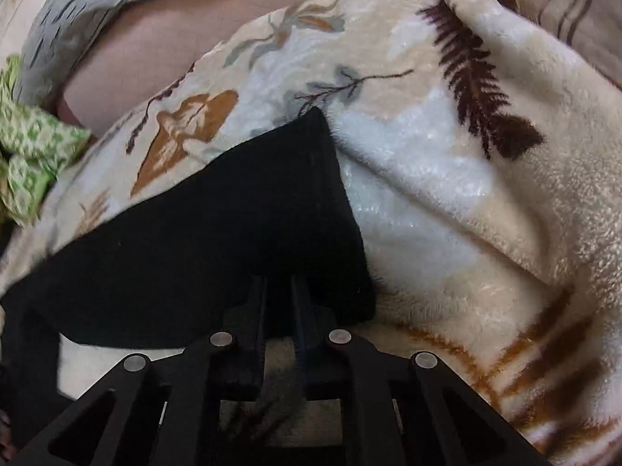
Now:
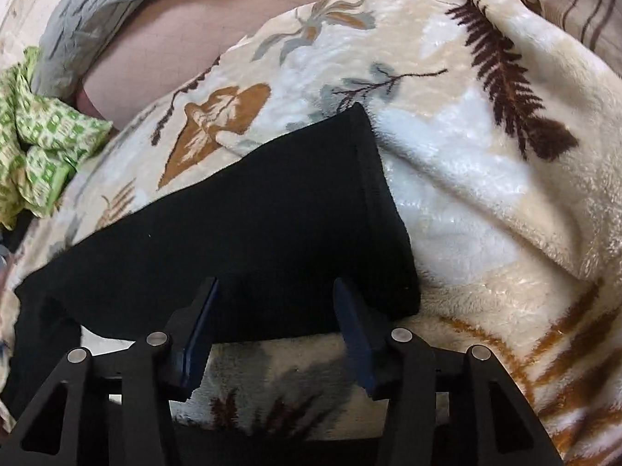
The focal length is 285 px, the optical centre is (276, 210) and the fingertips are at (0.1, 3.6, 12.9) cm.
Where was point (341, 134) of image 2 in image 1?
[297, 140]
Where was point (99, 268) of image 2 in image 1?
[74, 274]
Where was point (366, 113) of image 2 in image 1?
[325, 117]
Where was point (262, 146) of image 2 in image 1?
[224, 153]
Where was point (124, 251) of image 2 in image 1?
[98, 259]
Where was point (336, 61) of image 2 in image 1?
[302, 65]
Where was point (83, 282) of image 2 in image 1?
[60, 289]
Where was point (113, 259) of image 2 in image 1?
[87, 265]
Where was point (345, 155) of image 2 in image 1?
[301, 159]
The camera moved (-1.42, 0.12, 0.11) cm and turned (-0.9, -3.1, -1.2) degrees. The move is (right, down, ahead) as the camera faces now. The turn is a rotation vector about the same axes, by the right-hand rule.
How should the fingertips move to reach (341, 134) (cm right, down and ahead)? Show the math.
Match in image 1: (297, 140)
Lens distortion: too large to triangulate
Estimated depth ~ 14.4 cm
Right of the camera ~ 3.5 cm
Down from the camera ~ -4.0 cm
Offset = (right, down, depth) - fingertips = (3.5, -4.0, 14.4) - (0.1, 3.6, 12.9) = (3.4, -7.6, 1.5) cm
If I closed now, would that point be between the fingertips? no
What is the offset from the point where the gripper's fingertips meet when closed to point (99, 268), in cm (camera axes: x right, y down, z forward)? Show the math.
Match in image 1: (74, 274)
Lens distortion: too large to triangulate
Estimated depth ~ 20.7 cm
Right of the camera ~ -15.2 cm
Down from the camera ~ 5.0 cm
Offset = (right, down, depth) - fingertips = (-15.2, 5.0, 20.7) - (0.1, 3.6, 12.9) = (-15.3, 1.4, 7.8) cm
If I closed now, would that point be between the fingertips? no
